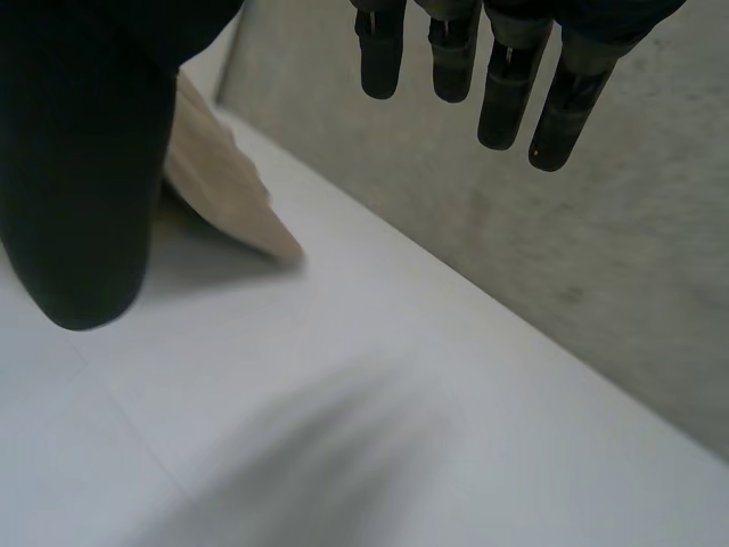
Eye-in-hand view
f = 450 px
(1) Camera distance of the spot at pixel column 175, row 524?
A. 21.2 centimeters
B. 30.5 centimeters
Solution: A
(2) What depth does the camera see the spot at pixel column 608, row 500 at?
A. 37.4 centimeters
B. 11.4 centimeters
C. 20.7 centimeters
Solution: A
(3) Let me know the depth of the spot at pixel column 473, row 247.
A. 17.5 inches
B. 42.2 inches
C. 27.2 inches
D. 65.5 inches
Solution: C
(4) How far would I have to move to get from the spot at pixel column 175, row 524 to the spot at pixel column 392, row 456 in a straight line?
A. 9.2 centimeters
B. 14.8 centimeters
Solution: B
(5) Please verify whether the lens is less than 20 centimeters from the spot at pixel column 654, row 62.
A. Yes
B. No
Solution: B
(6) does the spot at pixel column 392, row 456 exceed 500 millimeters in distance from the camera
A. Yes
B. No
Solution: B
